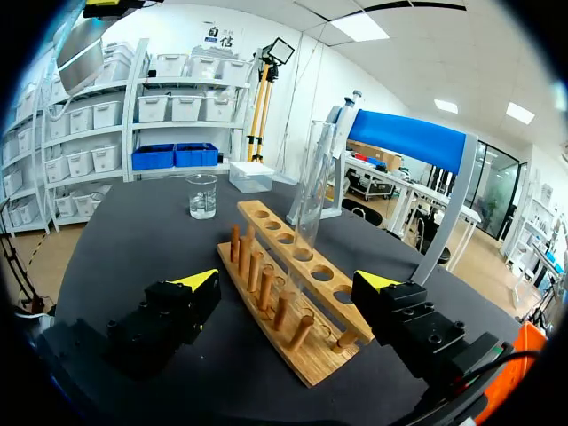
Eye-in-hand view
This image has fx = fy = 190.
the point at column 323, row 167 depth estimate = 0.14 m
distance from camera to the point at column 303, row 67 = 2.24 m
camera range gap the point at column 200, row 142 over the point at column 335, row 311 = 1.87 m
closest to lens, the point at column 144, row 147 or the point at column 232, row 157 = The point at column 144, row 147
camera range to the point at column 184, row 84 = 1.33 m
